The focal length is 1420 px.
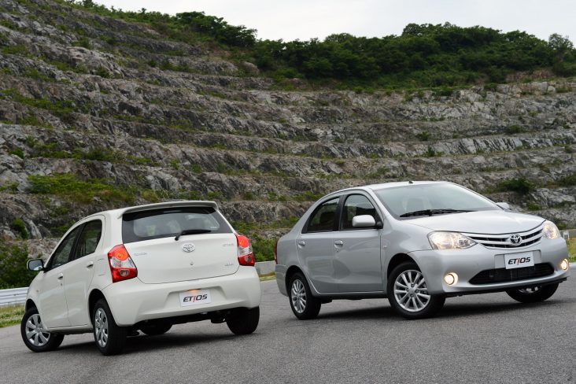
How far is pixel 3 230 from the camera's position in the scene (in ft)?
239

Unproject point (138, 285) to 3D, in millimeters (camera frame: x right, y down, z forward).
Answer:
(-1816, 1129, 17152)

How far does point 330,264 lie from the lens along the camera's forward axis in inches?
825

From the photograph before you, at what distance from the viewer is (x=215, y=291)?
59.0ft

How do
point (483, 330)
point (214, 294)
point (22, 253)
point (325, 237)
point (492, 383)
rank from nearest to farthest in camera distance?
point (492, 383)
point (483, 330)
point (214, 294)
point (325, 237)
point (22, 253)

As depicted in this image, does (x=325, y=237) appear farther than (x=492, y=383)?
Yes

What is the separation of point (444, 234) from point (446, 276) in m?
0.62

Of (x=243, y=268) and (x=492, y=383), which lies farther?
(x=243, y=268)

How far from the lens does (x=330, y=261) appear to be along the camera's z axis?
827 inches

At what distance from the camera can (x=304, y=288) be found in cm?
2219

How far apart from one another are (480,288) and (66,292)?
18.5ft

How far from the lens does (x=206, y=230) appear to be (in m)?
18.5

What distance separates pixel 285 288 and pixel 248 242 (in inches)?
186

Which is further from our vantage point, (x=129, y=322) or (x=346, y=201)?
(x=346, y=201)

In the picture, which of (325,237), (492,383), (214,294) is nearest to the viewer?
(492,383)

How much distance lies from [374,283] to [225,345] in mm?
2888

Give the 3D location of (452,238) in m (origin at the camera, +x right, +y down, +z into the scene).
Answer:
(2.03, 0.57, 17.55)

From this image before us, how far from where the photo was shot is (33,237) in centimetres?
7489

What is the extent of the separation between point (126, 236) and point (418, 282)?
372 cm

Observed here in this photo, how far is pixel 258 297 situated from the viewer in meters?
18.8

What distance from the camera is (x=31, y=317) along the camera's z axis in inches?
831

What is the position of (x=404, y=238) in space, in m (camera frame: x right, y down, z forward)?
(1.50, 0.59, 18.29)

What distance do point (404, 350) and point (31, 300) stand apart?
30.1 feet
